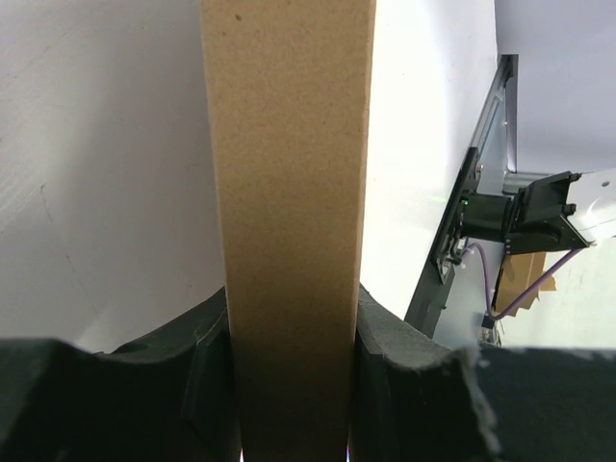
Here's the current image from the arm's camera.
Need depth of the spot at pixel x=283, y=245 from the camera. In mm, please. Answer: 77 millimeters
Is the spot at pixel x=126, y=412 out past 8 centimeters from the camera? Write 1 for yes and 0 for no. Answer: 0
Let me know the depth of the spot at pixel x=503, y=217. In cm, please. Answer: 46.7 centimeters
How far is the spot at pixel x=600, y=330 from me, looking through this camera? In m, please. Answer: 1.808 meters
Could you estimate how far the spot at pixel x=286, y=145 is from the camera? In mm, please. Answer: 69 millimeters
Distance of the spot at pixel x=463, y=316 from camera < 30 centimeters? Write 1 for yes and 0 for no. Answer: 0
